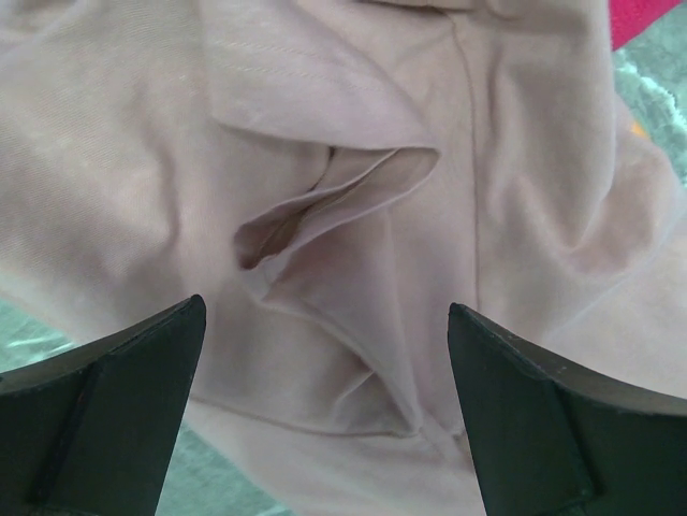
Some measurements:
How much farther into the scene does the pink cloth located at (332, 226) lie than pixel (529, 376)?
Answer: about 2.6 inches
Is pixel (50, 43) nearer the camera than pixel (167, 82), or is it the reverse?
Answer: pixel (50, 43)
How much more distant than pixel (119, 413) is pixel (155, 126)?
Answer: about 2.5 inches
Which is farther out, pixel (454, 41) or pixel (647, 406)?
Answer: pixel (454, 41)
